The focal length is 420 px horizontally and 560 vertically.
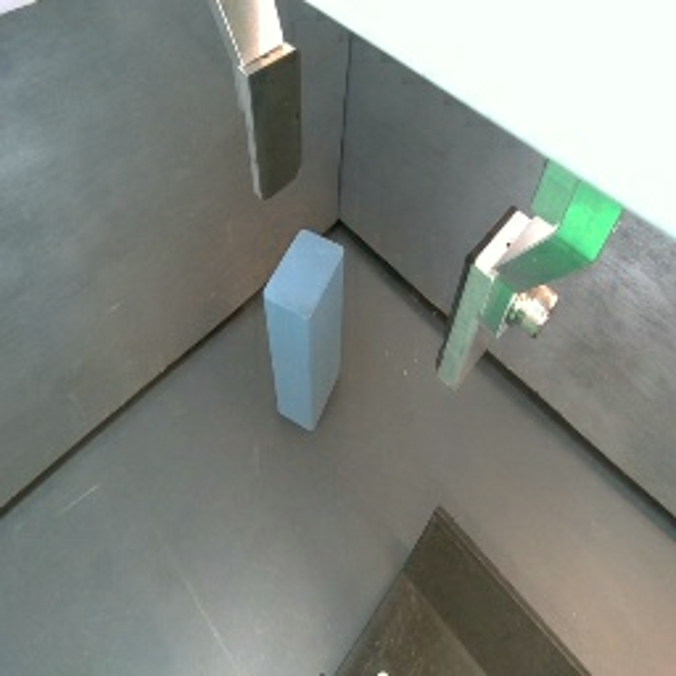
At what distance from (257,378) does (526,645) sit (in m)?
0.223

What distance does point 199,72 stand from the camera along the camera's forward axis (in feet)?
1.095

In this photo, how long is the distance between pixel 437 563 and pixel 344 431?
97 millimetres

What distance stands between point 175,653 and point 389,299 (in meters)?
0.256

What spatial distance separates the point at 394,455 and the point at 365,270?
0.143m

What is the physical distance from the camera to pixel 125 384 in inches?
12.36

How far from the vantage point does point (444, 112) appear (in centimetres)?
35.8

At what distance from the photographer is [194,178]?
13.18 inches

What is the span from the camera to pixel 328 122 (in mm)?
398

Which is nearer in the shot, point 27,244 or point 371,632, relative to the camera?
point 371,632

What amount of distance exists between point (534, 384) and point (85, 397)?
33.6 centimetres

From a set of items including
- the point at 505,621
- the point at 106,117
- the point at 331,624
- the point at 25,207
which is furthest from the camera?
the point at 106,117

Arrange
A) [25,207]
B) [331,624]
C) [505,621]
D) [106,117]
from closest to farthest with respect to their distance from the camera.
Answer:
1. [505,621]
2. [331,624]
3. [25,207]
4. [106,117]

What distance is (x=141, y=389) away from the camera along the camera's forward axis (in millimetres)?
327

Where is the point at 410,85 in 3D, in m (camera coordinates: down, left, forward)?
(-0.174, -0.073, 0.375)

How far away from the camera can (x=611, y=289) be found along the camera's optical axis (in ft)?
0.957

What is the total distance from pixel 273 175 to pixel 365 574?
20.7 centimetres

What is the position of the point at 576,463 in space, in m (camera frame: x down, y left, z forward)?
(0.067, -0.181, 0.300)

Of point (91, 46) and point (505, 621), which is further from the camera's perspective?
point (91, 46)

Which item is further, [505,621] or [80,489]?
[80,489]

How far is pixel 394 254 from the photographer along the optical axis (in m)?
0.376

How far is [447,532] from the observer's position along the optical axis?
243 millimetres

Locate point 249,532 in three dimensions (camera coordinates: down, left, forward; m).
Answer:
(0.096, 0.054, 0.277)
